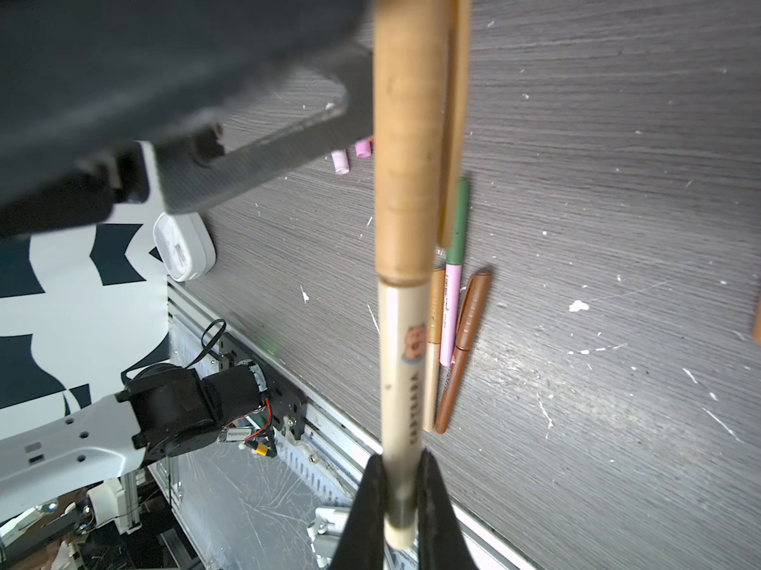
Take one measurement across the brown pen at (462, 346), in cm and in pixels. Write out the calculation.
Real size ≈ 13.6 cm
Edges: (440, 433), (482, 272)
Size in the image = sqrt((482 - 440)^2 + (433 - 272)^2) = 166 px
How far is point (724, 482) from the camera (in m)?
0.176
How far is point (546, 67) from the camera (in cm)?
19.9
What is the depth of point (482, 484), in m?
0.268
